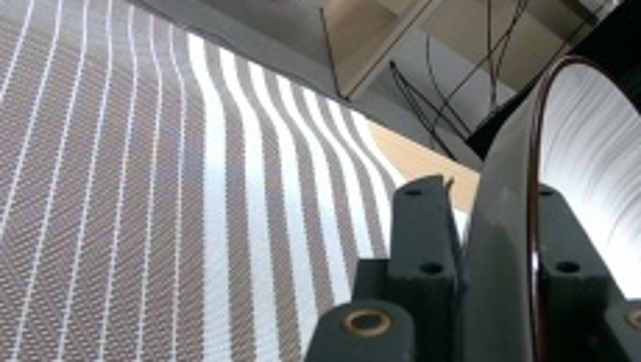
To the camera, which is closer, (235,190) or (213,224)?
(213,224)

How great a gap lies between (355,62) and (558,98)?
5.922ft

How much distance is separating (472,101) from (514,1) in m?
0.714

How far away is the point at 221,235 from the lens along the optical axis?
0.953ft

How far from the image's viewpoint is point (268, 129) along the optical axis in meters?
0.366

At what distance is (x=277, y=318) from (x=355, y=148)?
0.596 feet

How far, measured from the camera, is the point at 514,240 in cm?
7.9

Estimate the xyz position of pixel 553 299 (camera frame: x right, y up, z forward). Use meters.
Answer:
(0.029, -0.015, 0.073)

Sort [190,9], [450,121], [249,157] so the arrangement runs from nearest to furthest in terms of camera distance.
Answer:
[249,157], [190,9], [450,121]

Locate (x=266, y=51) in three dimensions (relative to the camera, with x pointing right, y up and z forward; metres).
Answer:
(-0.154, 0.385, 1.851)

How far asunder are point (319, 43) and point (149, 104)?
1.840 metres

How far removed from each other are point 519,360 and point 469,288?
0.018 metres

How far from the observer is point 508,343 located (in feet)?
0.234

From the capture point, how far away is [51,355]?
0.700ft

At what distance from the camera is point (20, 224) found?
0.239m

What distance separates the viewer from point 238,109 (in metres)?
0.366

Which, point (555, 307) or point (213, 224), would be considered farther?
point (213, 224)

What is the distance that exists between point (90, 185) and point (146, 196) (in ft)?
0.076

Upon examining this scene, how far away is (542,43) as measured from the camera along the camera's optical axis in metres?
1.783

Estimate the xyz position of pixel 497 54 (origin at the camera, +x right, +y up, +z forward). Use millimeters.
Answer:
(541, 390, 1796)

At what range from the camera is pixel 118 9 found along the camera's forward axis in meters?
0.398

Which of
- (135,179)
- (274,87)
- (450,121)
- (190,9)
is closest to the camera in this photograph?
(135,179)

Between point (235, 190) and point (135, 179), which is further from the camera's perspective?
point (235, 190)
